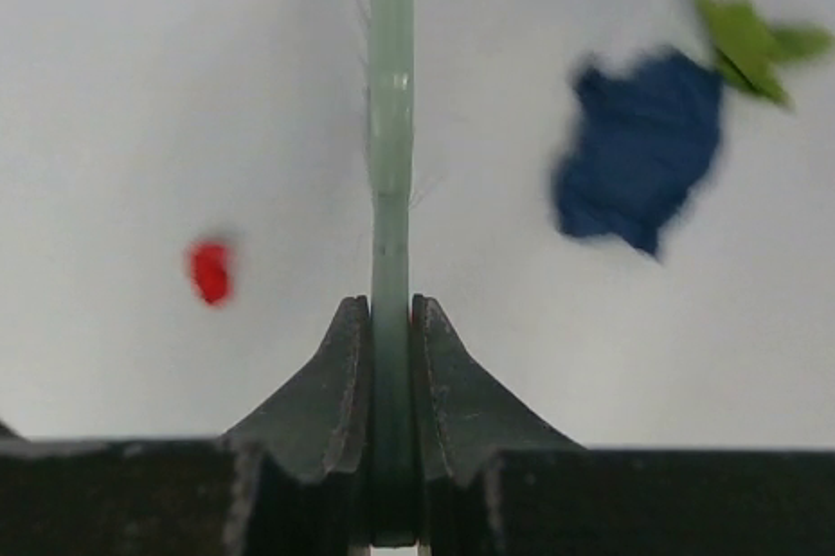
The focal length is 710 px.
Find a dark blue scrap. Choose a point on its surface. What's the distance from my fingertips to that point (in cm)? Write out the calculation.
Where the fingertips would meet: at (394, 311), depth ≈ 14.9 cm
Dark blue scrap: at (646, 144), depth ≈ 40.1 cm
Ahead = object depth - fingertip depth = 40.1 - 14.9 = 25.2 cm
Right of the fingertips ≈ 14.2 cm
Down from the fingertips ≈ -6.6 cm
Distance = sqrt(ahead^2 + right^2 + down^2) = sqrt(25.2^2 + 14.2^2 + (-6.6)^2) = 29.7 cm
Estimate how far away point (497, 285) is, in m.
0.390
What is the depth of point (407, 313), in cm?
12.7
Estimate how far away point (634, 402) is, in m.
0.388
